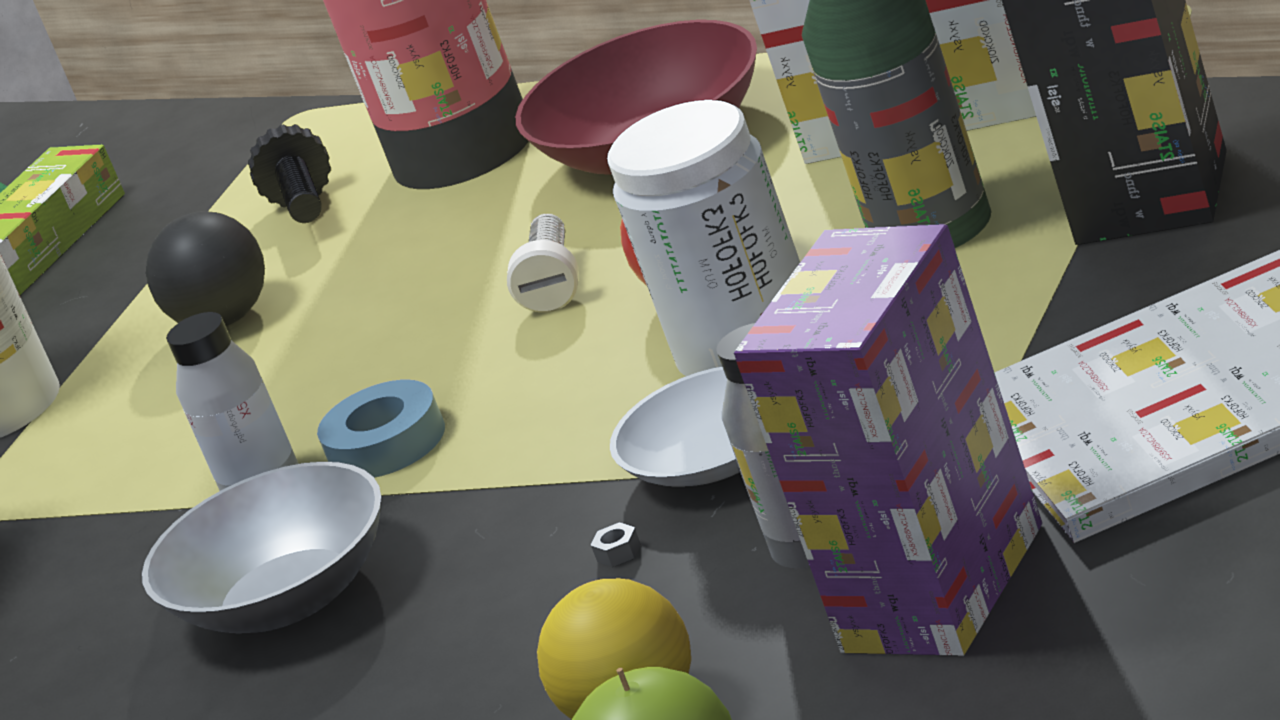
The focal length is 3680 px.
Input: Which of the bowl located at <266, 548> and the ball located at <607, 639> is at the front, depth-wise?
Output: the ball
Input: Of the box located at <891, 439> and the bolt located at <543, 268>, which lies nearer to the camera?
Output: the box
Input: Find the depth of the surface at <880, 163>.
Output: 1.86 metres
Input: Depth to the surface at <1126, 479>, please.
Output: 1.62 metres
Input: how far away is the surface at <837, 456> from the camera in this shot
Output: 1.53 metres
